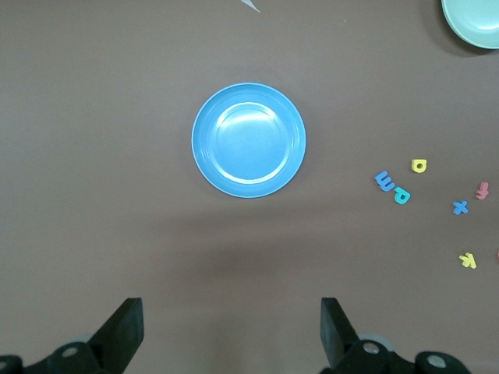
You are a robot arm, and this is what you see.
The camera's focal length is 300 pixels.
how far should the hand go to the side and up or down to be in front of the blue plate at pixel (248, 130)
[A] 0.3 centimetres right; 13.5 centimetres down [B] 0.3 centimetres right; 13.5 centimetres up

[B] 0.3 centimetres right; 13.5 centimetres up

For this image, determine the depth of the blue plate at pixel (248, 130).
[A] 121.9 centimetres [B] 80.8 centimetres [C] 53.6 centimetres

[C] 53.6 centimetres

